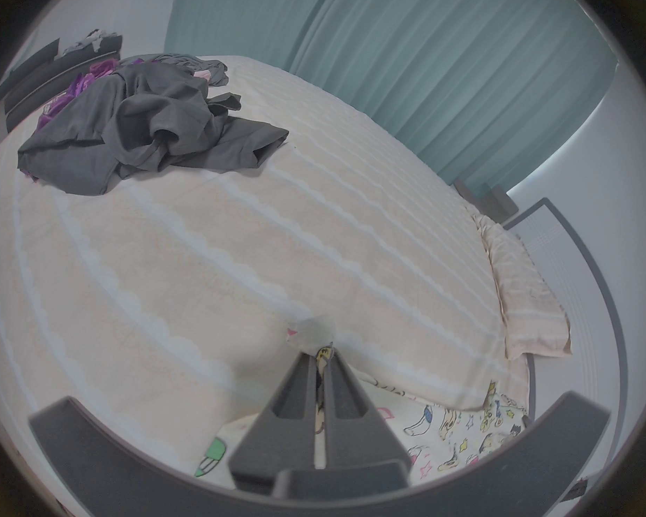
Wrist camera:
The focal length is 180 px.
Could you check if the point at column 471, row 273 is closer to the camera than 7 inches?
Nope.
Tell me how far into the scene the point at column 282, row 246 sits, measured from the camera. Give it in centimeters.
Approximately 18.0 centimeters.
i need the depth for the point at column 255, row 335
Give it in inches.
Approximately 5.1 inches.
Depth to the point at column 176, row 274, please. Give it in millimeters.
Approximately 120 millimeters.
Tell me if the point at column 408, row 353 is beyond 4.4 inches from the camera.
Yep.
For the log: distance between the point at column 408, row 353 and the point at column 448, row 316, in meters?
Approximately 0.130 meters.
